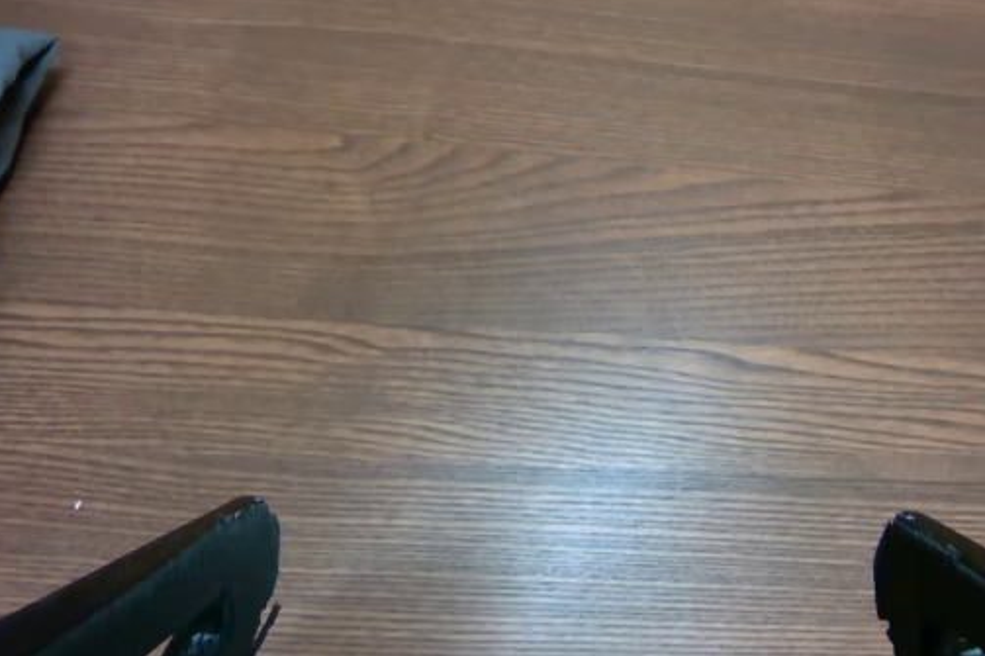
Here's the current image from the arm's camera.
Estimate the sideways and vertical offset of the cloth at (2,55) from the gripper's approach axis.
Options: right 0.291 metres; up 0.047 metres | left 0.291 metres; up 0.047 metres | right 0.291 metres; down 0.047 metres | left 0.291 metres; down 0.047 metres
left 0.291 metres; up 0.047 metres
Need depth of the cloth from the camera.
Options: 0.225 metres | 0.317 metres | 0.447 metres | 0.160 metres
0.317 metres
